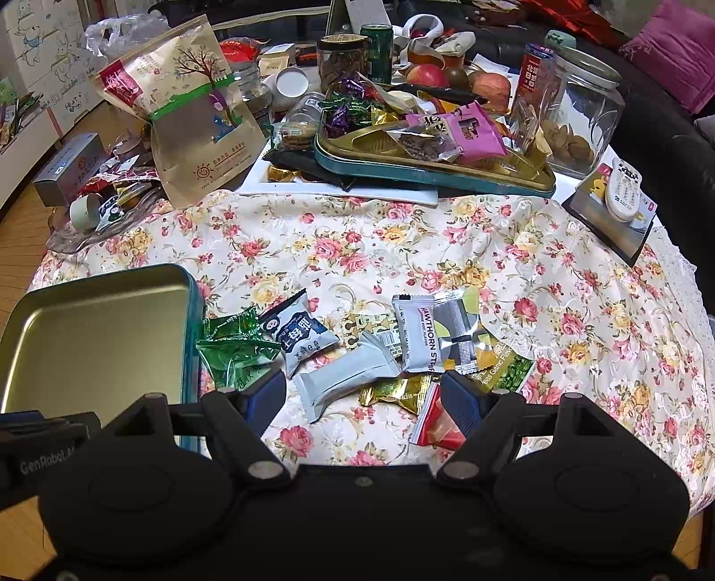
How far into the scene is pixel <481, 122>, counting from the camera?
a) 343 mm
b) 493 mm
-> a) 343 mm
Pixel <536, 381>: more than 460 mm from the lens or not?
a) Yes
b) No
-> b) No
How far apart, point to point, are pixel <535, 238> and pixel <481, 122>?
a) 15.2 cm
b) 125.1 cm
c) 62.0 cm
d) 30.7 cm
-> a) 15.2 cm
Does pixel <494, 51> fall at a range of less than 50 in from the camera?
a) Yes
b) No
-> a) Yes
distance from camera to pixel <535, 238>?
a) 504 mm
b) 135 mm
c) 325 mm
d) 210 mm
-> c) 325 mm
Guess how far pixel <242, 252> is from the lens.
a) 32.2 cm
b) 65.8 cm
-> a) 32.2 cm
